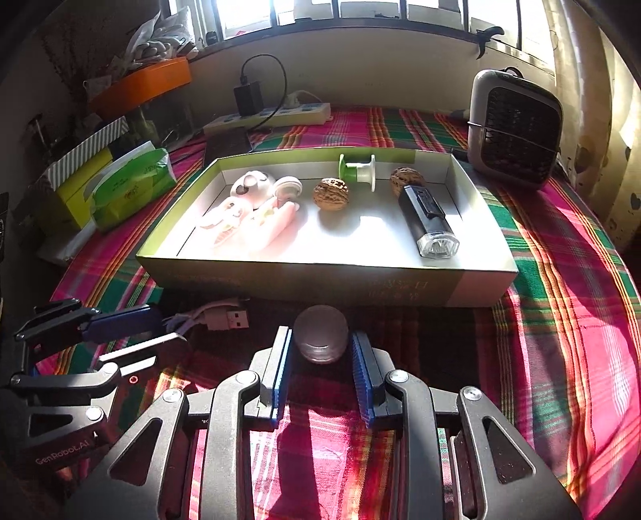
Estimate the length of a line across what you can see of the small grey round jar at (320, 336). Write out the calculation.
Actual span ≈ 2.9 cm
Endpoints: (320, 305), (320, 364)
Span in pixels = 364 - 305 = 59 px
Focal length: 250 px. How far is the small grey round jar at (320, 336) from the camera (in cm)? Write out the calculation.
Depth = focal length · actual span / span in pixels = 250 · 2.9 / 59 = 12.3 cm
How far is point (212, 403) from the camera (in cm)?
6.4
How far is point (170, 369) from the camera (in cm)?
12.5
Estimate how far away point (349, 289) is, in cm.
12.7
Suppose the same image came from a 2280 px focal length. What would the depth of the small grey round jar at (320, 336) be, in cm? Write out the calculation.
Depth = focal length · actual span / span in pixels = 2280 · 2.9 / 59 = 112.1 cm
